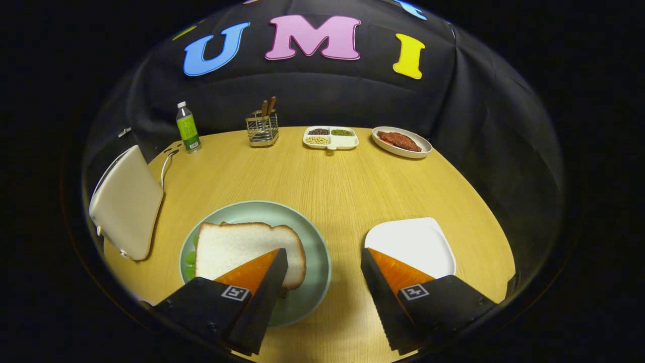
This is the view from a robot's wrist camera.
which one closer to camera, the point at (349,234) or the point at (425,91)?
point at (349,234)
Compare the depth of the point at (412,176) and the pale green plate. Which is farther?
point at (412,176)
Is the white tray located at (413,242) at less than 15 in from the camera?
yep
